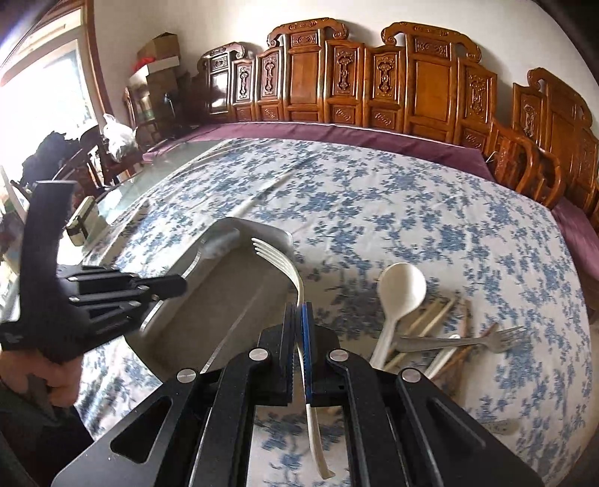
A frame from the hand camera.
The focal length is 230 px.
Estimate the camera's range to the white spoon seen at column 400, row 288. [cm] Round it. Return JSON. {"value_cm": 24}
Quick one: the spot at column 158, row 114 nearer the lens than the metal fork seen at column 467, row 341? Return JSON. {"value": false}
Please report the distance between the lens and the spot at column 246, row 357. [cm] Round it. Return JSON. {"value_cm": 7}
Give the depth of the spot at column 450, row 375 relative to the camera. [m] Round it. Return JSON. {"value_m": 0.17}
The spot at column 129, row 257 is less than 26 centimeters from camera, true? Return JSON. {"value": false}
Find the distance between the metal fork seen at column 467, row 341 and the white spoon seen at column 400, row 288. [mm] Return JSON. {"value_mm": 107}
